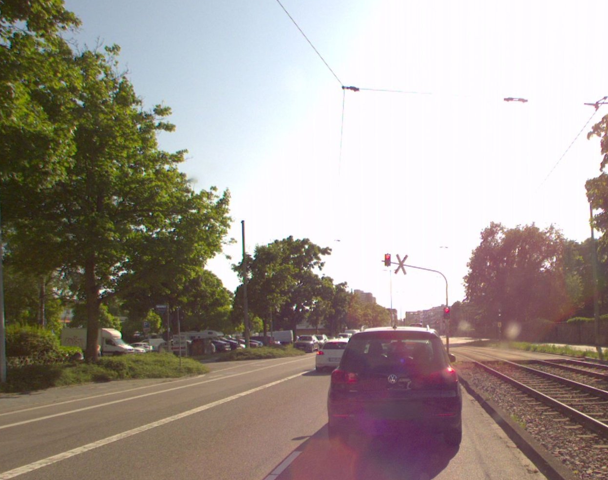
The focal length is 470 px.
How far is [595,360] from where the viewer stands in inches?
729

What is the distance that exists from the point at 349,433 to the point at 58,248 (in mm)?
17546

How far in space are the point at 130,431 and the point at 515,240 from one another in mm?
65599

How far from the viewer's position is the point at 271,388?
44.6 feet

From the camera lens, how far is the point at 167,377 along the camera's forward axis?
2139 cm

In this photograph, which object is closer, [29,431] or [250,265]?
[29,431]

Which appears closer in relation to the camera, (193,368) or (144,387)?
(144,387)

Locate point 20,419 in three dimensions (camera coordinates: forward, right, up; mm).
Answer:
(10933, -5755, -3772)

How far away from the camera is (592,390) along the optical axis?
389 inches

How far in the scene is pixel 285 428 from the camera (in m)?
7.47

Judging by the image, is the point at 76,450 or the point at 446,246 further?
the point at 446,246

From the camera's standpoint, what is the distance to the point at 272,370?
21935 mm

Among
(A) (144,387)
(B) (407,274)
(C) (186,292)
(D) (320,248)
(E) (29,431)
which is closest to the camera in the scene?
(E) (29,431)

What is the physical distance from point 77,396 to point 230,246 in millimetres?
12221

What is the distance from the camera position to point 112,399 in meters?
14.0

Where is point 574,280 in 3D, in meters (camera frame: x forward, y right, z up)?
(67.59, 42.48, -5.47)

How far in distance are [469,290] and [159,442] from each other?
7222 cm

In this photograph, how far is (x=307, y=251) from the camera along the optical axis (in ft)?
165

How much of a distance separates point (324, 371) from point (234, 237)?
969cm

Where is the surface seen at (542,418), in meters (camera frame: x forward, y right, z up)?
(7.24, 4.14, -3.02)

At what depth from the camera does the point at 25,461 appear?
639 cm

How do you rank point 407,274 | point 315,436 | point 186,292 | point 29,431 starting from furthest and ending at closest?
point 186,292, point 407,274, point 29,431, point 315,436

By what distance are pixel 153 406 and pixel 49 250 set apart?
1140cm
